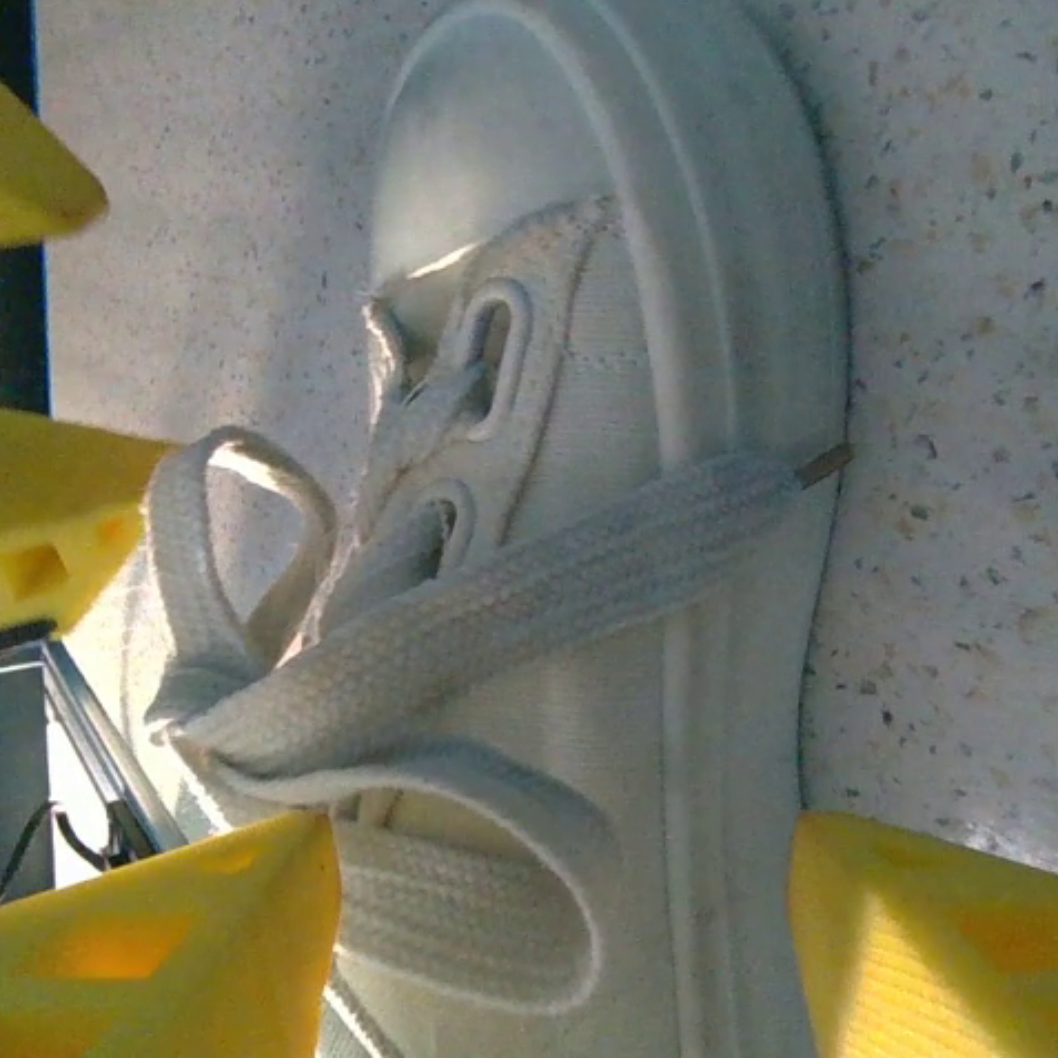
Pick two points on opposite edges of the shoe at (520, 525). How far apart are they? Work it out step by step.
Actual size ≈ 10.7 cm
Edges: (149, 525), (828, 525)
Size in the image = 828 - 149 = 679 px
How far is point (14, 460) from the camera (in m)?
0.164
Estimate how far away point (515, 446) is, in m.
0.126
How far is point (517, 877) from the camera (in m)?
0.114
